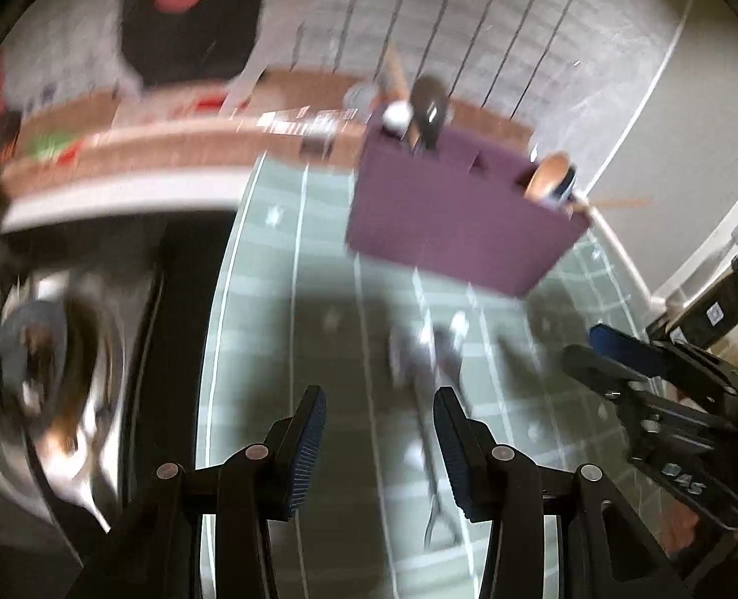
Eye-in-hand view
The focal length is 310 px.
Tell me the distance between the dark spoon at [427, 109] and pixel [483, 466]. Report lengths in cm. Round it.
24 cm
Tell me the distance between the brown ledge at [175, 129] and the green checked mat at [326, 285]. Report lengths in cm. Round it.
25 cm
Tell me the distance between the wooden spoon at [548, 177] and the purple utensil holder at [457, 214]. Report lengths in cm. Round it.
9 cm
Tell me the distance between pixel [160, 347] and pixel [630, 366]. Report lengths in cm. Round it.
29 cm
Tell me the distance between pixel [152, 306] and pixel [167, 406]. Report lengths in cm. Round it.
7 cm
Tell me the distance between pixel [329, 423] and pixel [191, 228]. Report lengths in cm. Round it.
20 cm
